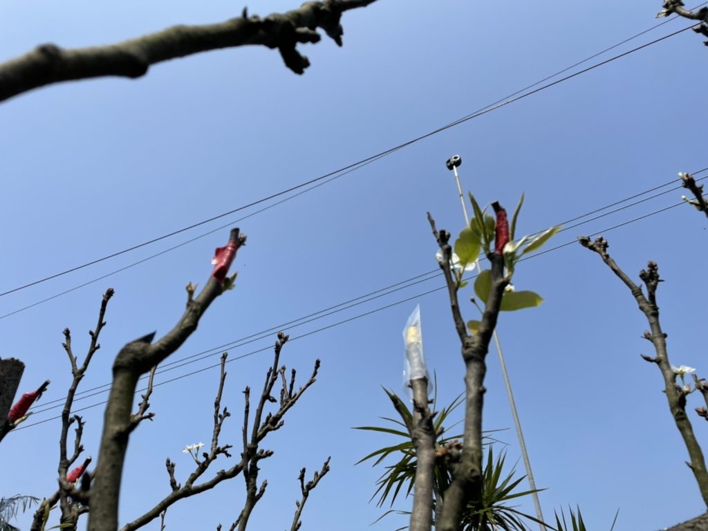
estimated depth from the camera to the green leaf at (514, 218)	34.5 in
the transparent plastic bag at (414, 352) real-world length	4.2 in
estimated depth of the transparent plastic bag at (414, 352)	35.1 in
